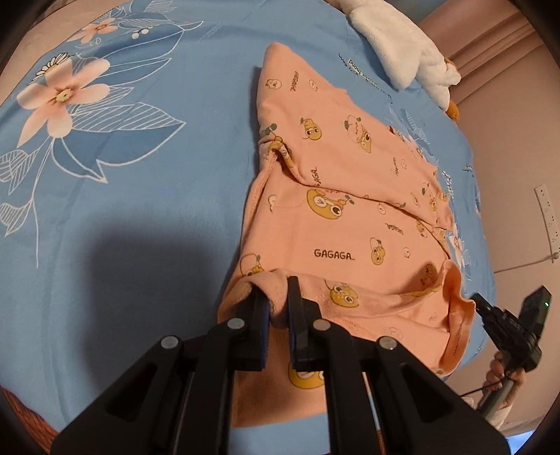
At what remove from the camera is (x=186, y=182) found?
4.65 inches

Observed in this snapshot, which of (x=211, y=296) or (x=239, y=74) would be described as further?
(x=239, y=74)

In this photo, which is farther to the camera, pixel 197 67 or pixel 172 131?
pixel 197 67

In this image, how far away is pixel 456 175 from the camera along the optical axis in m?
0.473

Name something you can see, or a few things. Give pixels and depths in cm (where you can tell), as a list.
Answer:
- blue floral bedsheet [122,196]: 9.6 cm
- socket strip [546,217]
- small peach shirt [336,223]: 15.9 cm
- white plush toy [402,45]

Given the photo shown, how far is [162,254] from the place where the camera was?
0.100 meters

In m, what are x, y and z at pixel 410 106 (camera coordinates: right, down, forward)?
(0.355, -0.335, 0.439)

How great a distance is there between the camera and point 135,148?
107 millimetres

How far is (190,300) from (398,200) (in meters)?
0.225

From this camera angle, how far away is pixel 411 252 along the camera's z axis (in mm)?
208

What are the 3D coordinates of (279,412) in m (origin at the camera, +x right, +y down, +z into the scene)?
(-0.001, 0.105, 0.089)

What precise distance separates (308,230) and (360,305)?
6.5cm

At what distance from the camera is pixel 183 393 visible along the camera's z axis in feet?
0.175

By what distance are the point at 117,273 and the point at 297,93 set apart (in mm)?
187

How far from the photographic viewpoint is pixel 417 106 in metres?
0.447

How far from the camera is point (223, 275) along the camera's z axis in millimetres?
112

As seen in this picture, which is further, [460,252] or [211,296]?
[460,252]

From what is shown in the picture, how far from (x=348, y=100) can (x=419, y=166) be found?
0.153 meters
